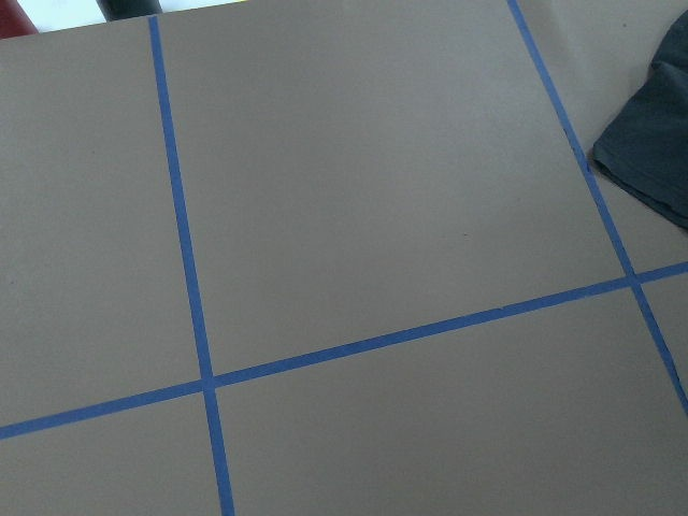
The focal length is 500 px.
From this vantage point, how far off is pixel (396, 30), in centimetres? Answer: 55.2
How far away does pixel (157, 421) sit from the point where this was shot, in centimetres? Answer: 41.5
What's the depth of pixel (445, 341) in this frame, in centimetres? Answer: 44.7
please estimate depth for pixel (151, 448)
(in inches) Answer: 16.1
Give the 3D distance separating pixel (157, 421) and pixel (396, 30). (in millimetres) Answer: 463
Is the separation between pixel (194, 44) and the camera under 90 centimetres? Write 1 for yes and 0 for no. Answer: 1
